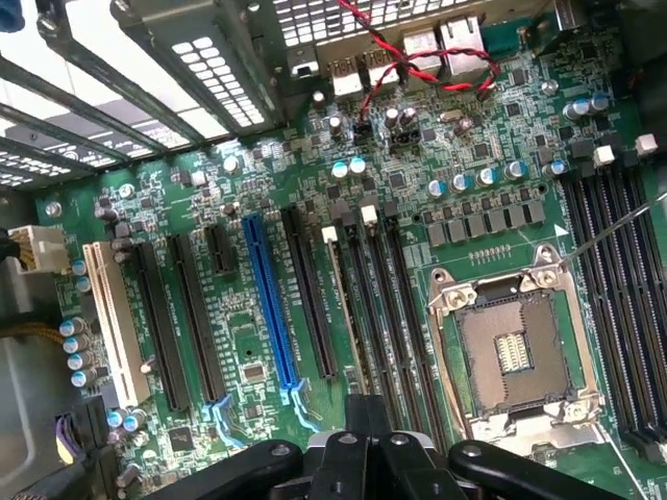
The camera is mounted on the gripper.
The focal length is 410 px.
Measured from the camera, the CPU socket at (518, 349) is two hundred thirteen millimetres away.
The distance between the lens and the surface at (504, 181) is two hundred twelve millimetres.
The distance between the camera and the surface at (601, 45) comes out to two hundred nine millimetres.
